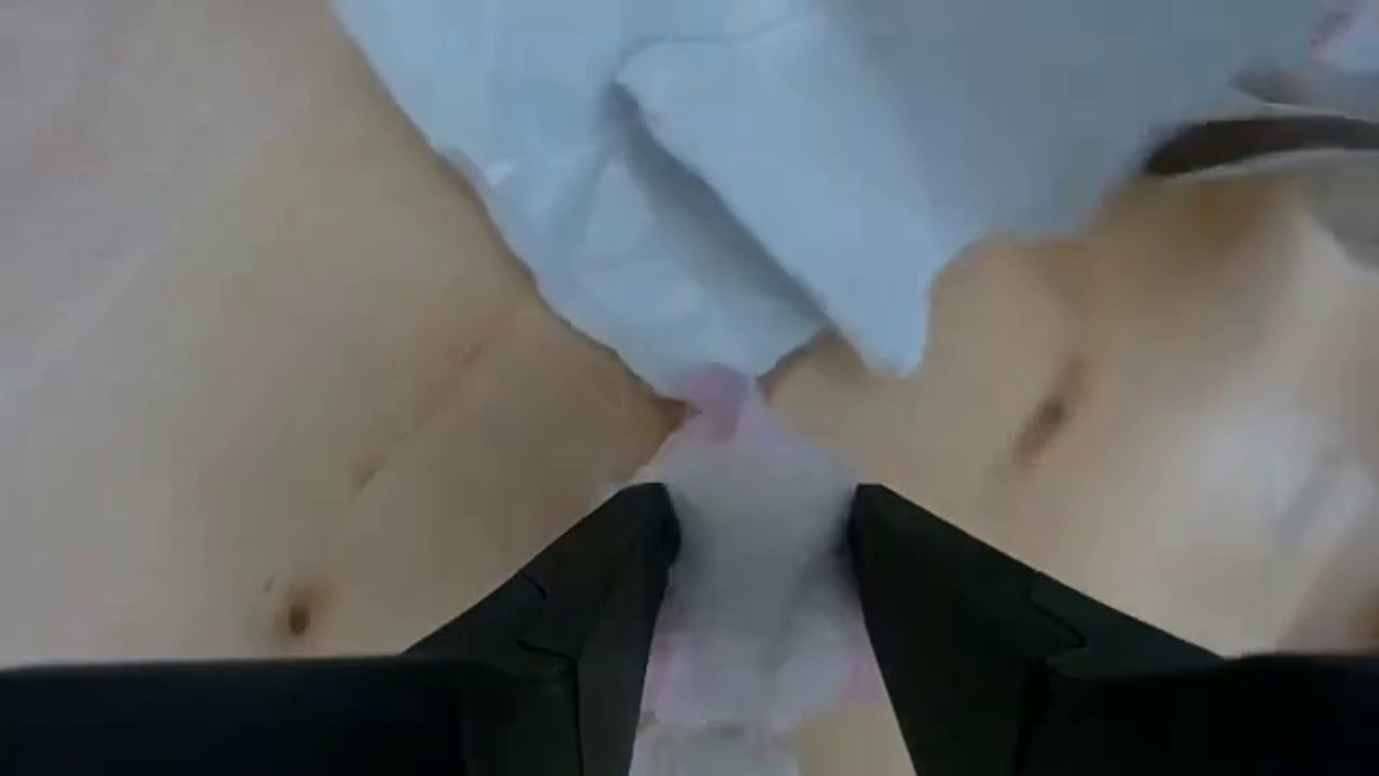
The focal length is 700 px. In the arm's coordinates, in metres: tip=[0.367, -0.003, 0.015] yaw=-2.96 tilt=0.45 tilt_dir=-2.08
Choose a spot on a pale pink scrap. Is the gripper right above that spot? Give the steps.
Pale pink scrap: at (742, 518)
Where the gripper would land: (759, 517)
Error right in the image ≈ -0.003 m
Error up in the image ≈ 0.001 m
Image right, in the arm's axes = (cos(yaw), sin(yaw)) = (cos(-2.96), sin(-2.96)) = (-0.984, -0.181)
Image up, in the arm's axes = (-sin(yaw), cos(yaw)) = (0.181, -0.984)
Move = error right × image right + error up × image up = -0.003 × (-0.984, -0.181) + 0.001 × (0.181, -0.984) = (0.003, 0.000) m
New position = tip + move = (0.367, -0.003) + (0.003, 0.000) = (0.370, -0.003) m
Distance to move = √(0.003² + 0.000²) = 0.003 m
Lined up (within 0.02 m)? 0.003 < 0.02, so yes
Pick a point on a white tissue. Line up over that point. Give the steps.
White tissue: at (865, 175)
Where the gripper would land: (759, 517)
Error right in the image ≈ 0.020 m
Error up in the image ≈ 0.055 m
Image right, in the arm's axes = (cos(yaw), sin(yaw)) = (cos(-2.96), sin(-2.96)) = (-0.984, -0.181)
Image up, in the arm's axes = (-sin(yaw), cos(yaw)) = (0.181, -0.984)
Move = error right × image right + error up × image up = 0.020 × (-0.984, -0.181) + 0.055 × (0.181, -0.984) = (-0.010, -0.058) m
New position = tip + move = (0.367, -0.003) + (-0.010, -0.058) = (0.357, -0.061) m
Distance to move = √((-0.010)² + (-0.058)²) = 0.059 m
Lined up already (within 0.02 m)? 0.059 ≥ 0.02, so no
